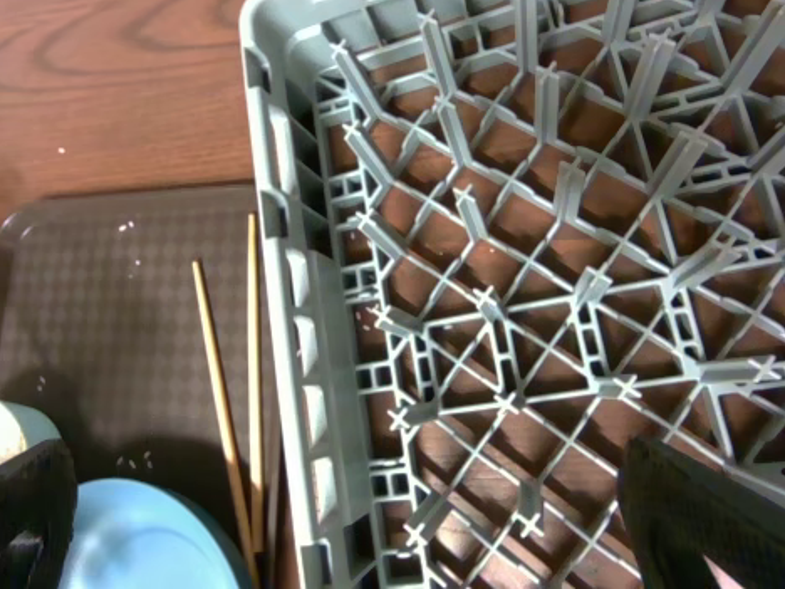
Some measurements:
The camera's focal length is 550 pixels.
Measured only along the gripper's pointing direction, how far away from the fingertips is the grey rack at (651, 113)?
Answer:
270 millimeters.
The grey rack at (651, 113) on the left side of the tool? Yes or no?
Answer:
No.
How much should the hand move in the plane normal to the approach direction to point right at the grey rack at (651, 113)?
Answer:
Right: 180 millimeters, then up: 30 millimeters.
